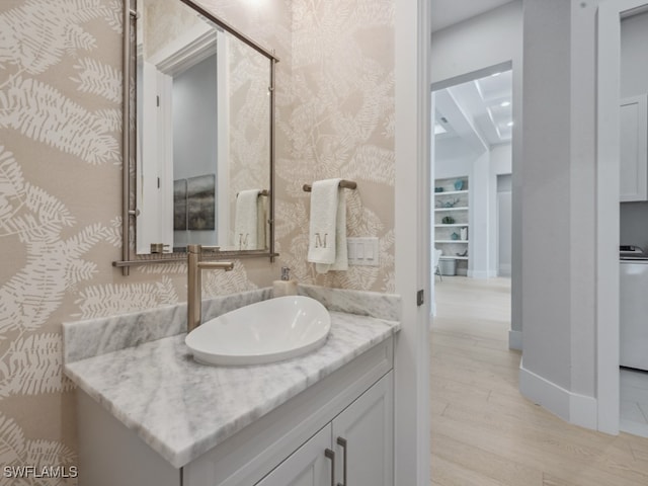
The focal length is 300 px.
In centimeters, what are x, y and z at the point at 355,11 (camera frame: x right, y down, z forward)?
(13, -94, 124)

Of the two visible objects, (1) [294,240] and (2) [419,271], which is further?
(1) [294,240]

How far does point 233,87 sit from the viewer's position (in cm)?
122

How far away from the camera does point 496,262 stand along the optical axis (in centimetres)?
773

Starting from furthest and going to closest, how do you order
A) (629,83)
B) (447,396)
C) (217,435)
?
(629,83)
(447,396)
(217,435)

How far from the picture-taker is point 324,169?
1.36m

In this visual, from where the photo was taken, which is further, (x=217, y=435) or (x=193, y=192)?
(x=193, y=192)

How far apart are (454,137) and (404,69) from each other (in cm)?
721

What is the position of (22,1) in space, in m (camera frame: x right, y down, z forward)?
(-0.70, -0.56, 0.71)

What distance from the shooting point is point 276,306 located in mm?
1151

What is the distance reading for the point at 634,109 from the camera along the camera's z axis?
242 centimetres

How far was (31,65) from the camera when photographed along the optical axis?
28.3 inches

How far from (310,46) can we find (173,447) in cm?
154

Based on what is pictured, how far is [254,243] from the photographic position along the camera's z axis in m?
1.31

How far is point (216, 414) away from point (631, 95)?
3.67 m

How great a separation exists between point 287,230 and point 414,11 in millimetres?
979

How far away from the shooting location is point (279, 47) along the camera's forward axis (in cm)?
140

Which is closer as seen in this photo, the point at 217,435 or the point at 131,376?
the point at 217,435

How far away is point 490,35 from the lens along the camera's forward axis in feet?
9.46

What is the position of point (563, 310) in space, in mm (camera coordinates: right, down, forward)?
(1403, 395, 1785)

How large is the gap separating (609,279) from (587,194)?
0.47 m

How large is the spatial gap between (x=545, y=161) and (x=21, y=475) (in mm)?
2595

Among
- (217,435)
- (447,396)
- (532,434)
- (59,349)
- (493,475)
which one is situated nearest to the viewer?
(217,435)
